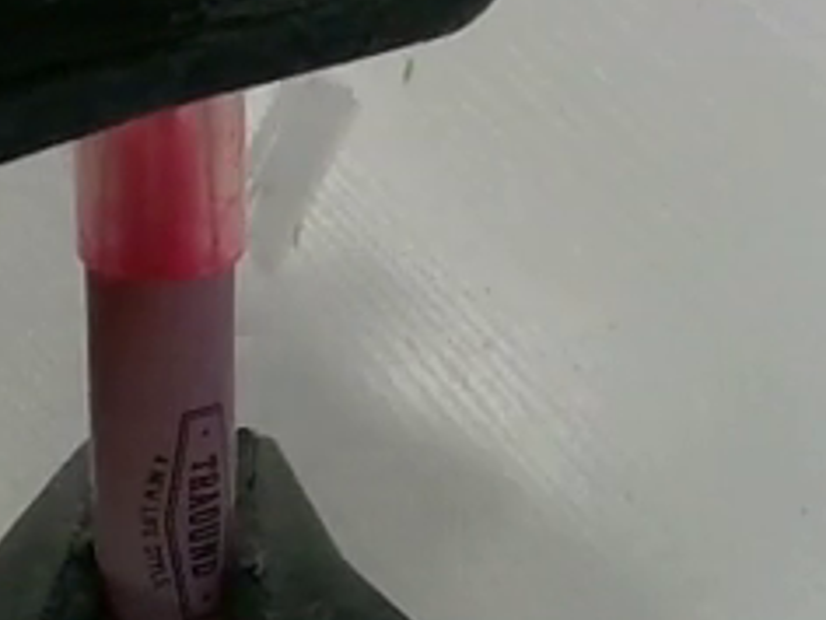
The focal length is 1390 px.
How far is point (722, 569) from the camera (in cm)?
25.8
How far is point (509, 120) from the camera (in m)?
0.285
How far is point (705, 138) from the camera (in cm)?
27.6
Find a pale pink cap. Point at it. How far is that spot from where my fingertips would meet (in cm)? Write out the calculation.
Where the fingertips would meet: at (182, 469), depth ≈ 14.9 cm
Pale pink cap: at (159, 176), depth ≈ 9.4 cm
Forward = object depth - fingertip depth = 9.4 - 14.9 = -5.5 cm
Right of the fingertips ≈ 0.0 cm
Down from the fingertips ≈ -2.7 cm
Straight-line distance = √(forward² + right² + down²) = √((-5.5)² + 0.0² + (-2.7)²) = 6.1 cm
